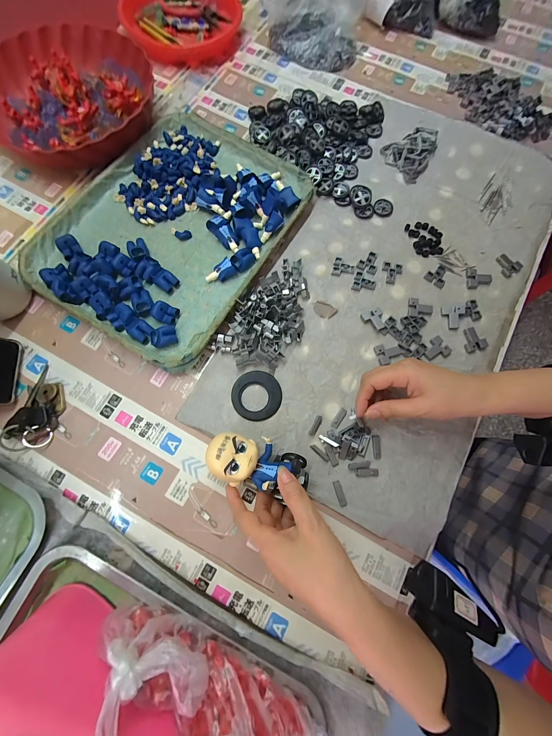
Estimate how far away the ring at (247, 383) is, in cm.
32.5
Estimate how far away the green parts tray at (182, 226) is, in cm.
36.6
